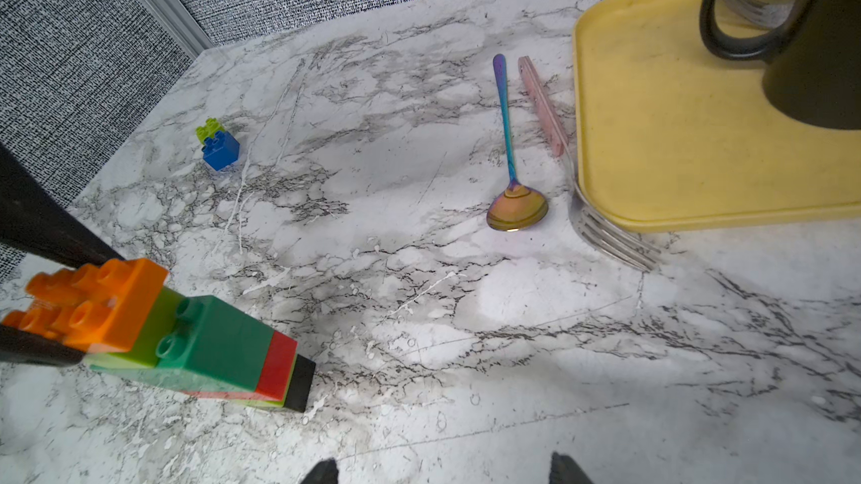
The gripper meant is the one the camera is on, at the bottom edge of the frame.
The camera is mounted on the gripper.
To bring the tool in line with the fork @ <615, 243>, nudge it right.
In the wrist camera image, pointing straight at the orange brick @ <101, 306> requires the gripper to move up.
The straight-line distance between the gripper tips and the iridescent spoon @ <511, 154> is 22.7 cm.
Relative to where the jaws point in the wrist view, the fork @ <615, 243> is 2.4 cm up.
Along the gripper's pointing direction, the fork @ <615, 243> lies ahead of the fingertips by 12.1 cm.
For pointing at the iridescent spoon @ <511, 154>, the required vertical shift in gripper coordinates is up.
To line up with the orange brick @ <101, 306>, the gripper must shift left.
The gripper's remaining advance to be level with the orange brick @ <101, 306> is 4.0 cm.
